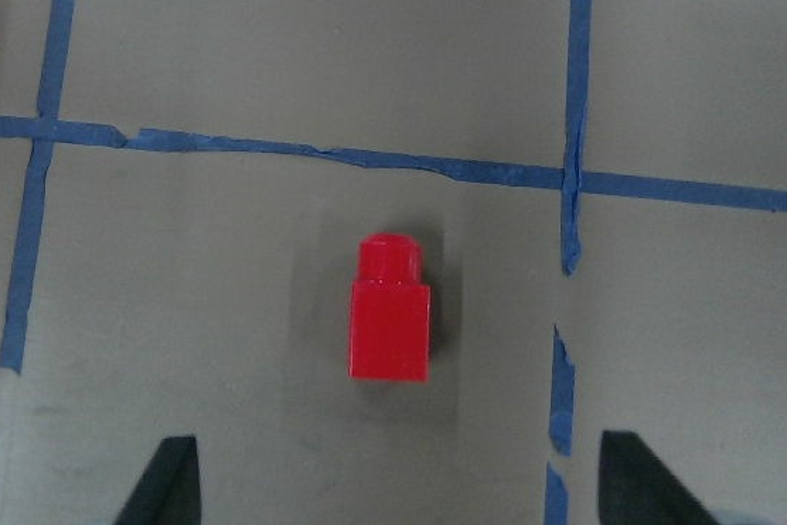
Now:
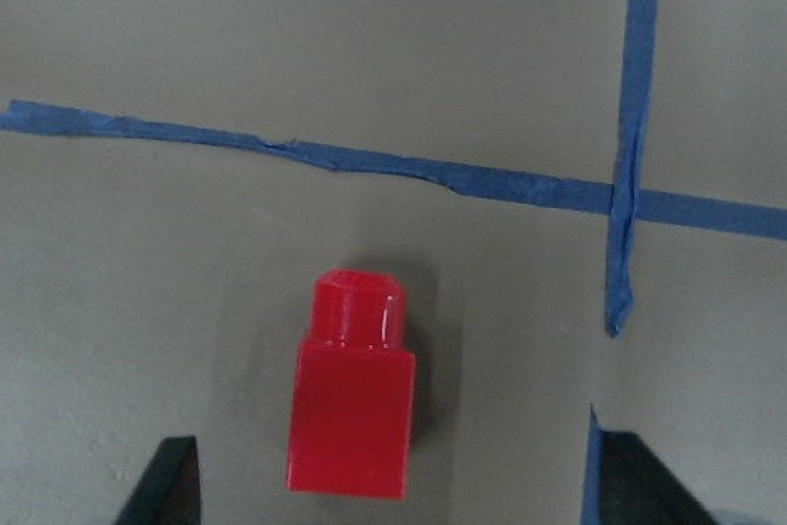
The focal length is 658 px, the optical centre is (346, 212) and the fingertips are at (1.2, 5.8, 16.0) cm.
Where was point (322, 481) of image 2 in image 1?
[372, 371]
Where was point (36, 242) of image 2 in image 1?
[164, 227]
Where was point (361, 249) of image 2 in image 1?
[388, 221]
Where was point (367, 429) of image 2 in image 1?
[401, 336]
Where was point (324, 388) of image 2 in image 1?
[371, 310]
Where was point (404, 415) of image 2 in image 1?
[424, 326]
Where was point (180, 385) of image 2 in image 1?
[267, 322]
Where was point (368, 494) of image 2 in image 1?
[404, 378]
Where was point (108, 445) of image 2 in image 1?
[220, 365]
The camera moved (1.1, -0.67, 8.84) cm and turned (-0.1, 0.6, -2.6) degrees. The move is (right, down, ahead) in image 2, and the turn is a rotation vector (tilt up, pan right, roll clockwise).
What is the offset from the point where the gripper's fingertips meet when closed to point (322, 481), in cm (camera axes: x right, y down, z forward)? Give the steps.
Same point in image 1: (372, 371)
Lens distortion: small
Without the rotation = (372, 371) rotated by (0.1, -0.6, 2.6) degrees = (358, 371)
Parallax in y = 371 - 481 = -110 px
Pixels from centre = 371 - 212 = 159 px
Depth = (focal length × move down - pixels from centre × move ahead) / parallax = (658 × (-0.67) - 159 × 8.84) / (-110) = (-440.86 - 1405.56) / (-110) = -1846.42 / (-110) = 16.8 cm
Right of the camera = (x - centre x) × depth / focal length = (322 - 346) × 16.8 / 658 = -0.6 cm
Down from the camera = (y - centre y) × depth / focal length = (481 - 212) × 16.8 / 658 = 6.9 cm
From the fingertips = (right, down, depth) - fingertips = (-0.6, 6.9, 16.8) - (1.2, 5.8, 16.0) = (-1.8, 1.1, 0.8) cm
Between the fingers? maybe
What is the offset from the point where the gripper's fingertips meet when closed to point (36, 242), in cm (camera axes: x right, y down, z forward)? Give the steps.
Same point in image 1: (164, 227)
Lens distortion: small
Without the rotation = (164, 227) rotated by (0.1, -0.6, 2.6) degrees = (156, 217)
Parallax in x = 156 - 36 = 120 px
Pixels from centre = 156 - 346 = -190 px
Depth = (focal length × move right - pixels from centre × move ahead) / parallax = (658 × 1.1 - (-190) × 8.84) / 120 = (723.8 - (-1679.6)) / 120 = 2403.4 / 120 = 20.0 cm
Right of the camera = (x - centre x) × depth / focal length = (36 - 346) × 20.0 / 658 = -9.4 cm
Down from the camera = (y - centre y) × depth / focal length = (242 - 212) × 20.0 / 658 = 0.9 cm
From the fingertips = (right, down, depth) - fingertips = (-9.4, 0.9, 20.0) - (1.2, 5.8, 16.0) = (-10.6, -4.9, 4.0) cm
Between the fingers? no
